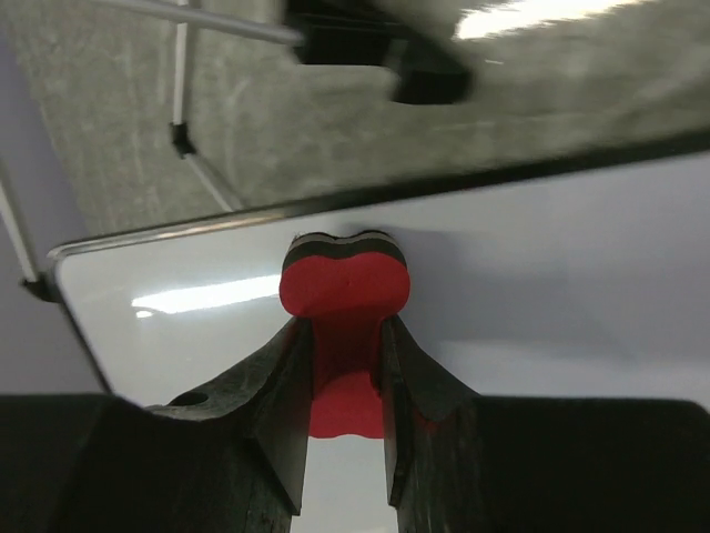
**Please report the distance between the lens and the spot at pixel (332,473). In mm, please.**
approx. 194 mm

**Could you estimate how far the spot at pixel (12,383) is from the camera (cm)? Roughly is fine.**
approx. 55 cm

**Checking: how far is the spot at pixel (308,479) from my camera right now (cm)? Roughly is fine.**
approx. 20 cm

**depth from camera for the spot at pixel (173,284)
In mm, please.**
approx. 173 mm

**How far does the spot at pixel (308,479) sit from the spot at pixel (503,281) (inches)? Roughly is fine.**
approx. 5 in

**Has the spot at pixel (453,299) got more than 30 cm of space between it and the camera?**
no

